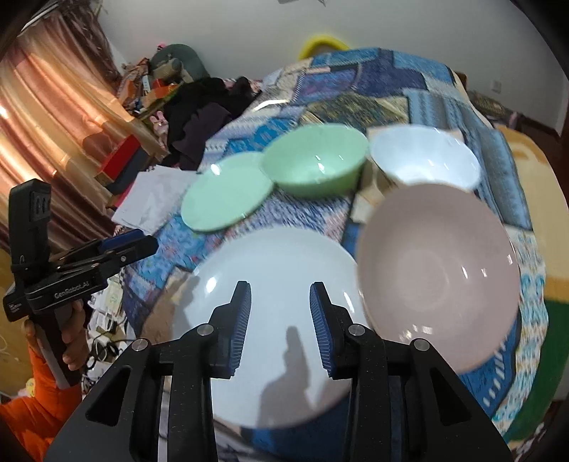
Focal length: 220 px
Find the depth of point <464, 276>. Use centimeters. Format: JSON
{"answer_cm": 14.5}
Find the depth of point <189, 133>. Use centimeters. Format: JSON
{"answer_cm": 63.5}
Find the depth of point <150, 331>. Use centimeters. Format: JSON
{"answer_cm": 24.9}
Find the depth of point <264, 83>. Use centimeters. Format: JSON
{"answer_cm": 74.5}
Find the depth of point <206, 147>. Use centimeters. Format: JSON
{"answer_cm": 62.3}
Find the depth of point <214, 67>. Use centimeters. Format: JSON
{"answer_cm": 129.7}
